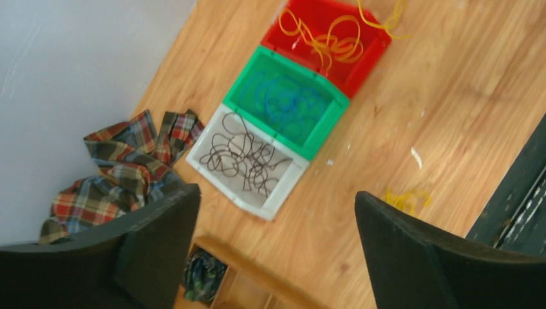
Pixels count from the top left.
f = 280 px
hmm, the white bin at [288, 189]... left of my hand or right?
right
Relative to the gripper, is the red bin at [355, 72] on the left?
no
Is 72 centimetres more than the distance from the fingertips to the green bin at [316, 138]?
yes
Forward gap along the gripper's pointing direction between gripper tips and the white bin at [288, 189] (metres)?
It's 0.176 metres.
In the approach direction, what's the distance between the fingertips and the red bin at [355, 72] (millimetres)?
312 millimetres along the approach axis.
